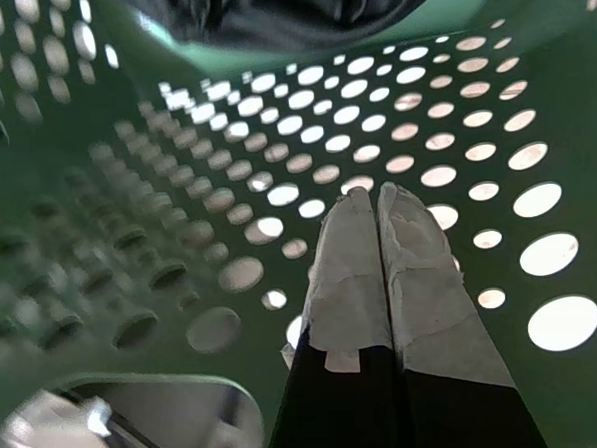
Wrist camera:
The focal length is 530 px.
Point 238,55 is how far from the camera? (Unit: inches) 15.7
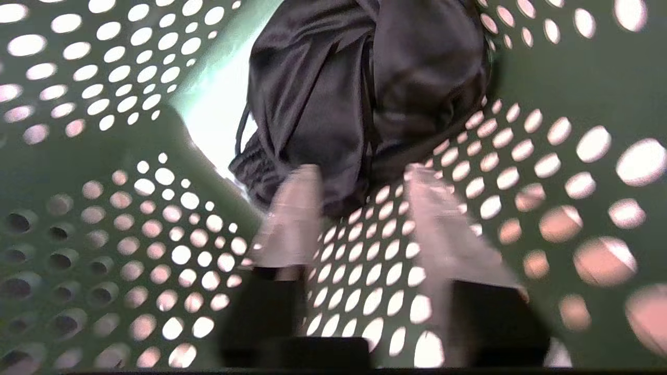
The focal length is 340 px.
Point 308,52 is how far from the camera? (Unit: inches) 12.6
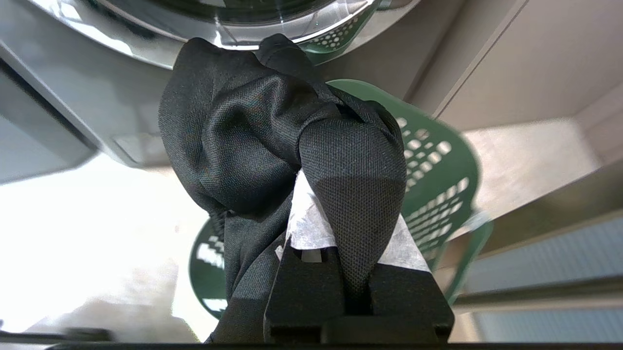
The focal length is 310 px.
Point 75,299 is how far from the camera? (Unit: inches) 23.2
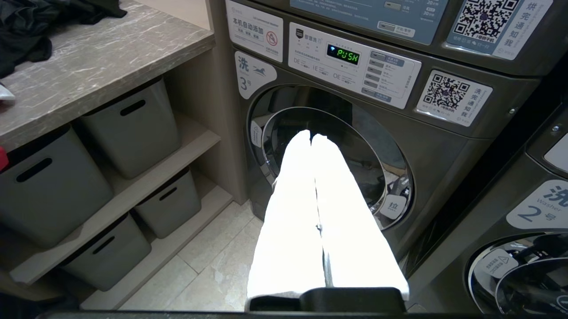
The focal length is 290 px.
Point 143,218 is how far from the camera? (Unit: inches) 43.7
